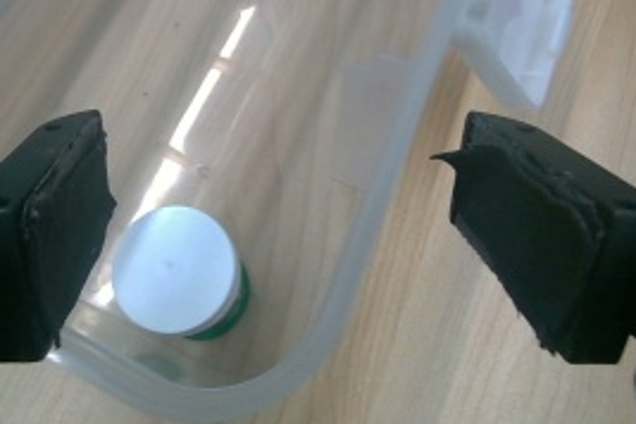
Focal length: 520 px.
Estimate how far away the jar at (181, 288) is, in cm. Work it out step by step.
True span ≈ 4.1 cm
Edge pixels: (181, 206), (181, 337)
Span in pixels = 337 - 206 = 131 px
Distance = focal length × true span / span in pixels = 520 × 4.1 / 131 = 16.3 cm
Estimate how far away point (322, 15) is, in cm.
26.3
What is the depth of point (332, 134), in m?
0.24
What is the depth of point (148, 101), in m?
0.25
